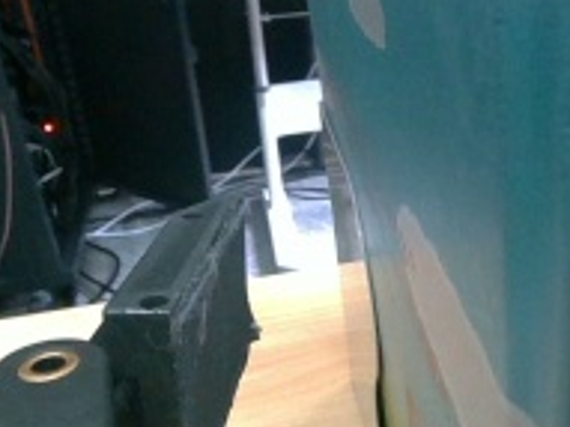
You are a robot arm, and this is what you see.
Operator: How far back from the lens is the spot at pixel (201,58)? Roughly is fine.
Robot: 6 ft
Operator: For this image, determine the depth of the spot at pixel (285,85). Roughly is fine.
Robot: 6 ft
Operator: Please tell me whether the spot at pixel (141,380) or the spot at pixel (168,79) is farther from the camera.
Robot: the spot at pixel (168,79)
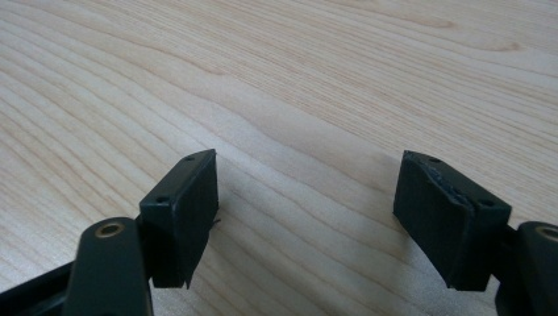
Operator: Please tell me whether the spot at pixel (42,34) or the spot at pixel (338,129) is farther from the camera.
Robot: the spot at pixel (42,34)
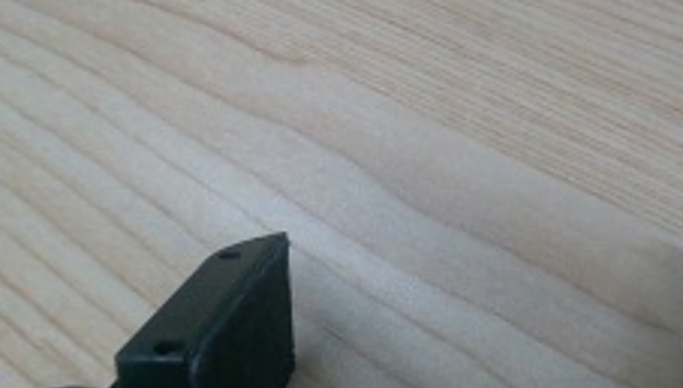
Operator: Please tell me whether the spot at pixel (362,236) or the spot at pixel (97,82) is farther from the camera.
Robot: the spot at pixel (97,82)
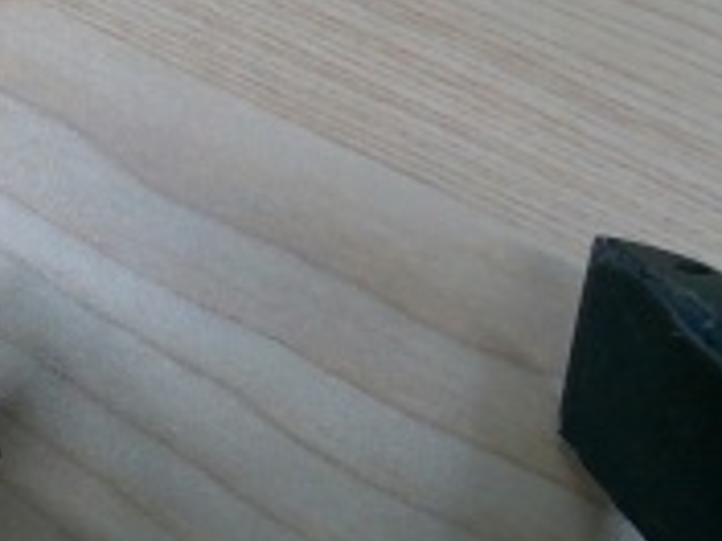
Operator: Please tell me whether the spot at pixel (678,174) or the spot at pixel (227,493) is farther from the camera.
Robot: the spot at pixel (678,174)
